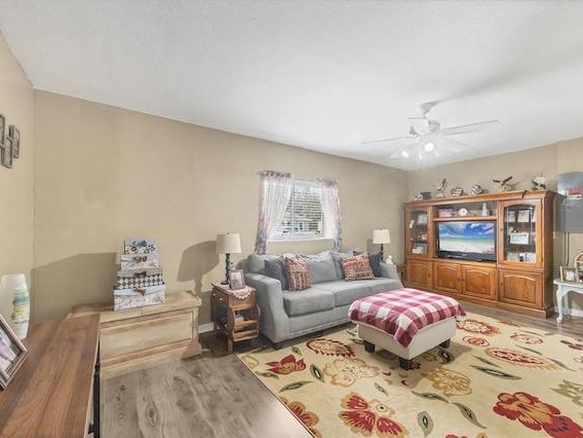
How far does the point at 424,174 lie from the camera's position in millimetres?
5859

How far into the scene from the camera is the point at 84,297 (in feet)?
9.39

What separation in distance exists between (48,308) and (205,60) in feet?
8.79

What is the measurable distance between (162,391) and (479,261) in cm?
486

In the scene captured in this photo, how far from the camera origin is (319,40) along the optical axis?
74.4 inches

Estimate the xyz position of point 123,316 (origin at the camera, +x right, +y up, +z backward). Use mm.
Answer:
(-1499, -870, -2560)

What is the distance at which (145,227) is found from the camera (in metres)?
3.16

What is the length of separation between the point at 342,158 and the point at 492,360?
356 centimetres

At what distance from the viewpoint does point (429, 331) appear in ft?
8.80

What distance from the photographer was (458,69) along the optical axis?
2.20 m

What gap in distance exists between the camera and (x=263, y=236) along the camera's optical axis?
13.0 feet

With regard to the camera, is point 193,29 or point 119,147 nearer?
point 193,29

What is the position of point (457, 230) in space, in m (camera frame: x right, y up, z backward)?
(3.02, -0.21, -4.99)

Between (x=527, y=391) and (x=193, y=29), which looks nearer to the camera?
(x=193, y=29)

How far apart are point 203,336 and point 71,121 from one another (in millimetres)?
2650

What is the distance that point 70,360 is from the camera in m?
1.24

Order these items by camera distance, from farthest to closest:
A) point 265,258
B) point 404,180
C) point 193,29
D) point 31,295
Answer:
1. point 404,180
2. point 265,258
3. point 31,295
4. point 193,29

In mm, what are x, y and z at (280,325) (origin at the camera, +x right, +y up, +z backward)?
(-108, -1136, -2999)

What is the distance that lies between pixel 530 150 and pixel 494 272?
2.07 metres

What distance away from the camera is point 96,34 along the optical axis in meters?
1.90

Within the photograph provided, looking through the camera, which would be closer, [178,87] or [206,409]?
[206,409]

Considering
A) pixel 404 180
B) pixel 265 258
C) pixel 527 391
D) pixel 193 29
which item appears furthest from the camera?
pixel 404 180

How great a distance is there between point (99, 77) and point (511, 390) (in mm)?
4276
